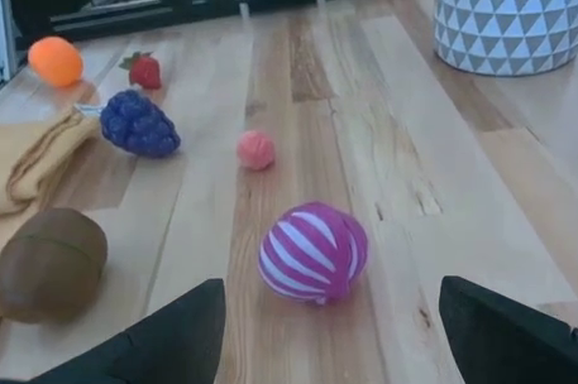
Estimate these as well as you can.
Pushing the white patterned pot at column 509, row 34 to the striped pink ball moves it, in depth from the camera, closer
Best lateral move for the gripper to clear the smooth brown kiwi: right.
The sideways direction that takes the gripper away from the white patterned pot at column 509, row 34 is left.
As the camera sees it, getting the striped pink ball at column 314, row 243 to the smooth brown kiwi at column 47, row 270 takes a move of 13 centimetres to the left, 2 centimetres down and 2 centimetres forward.
In image terms, the vertical direction the white patterned pot at column 509, row 34 must move to reach the smooth brown kiwi is down.
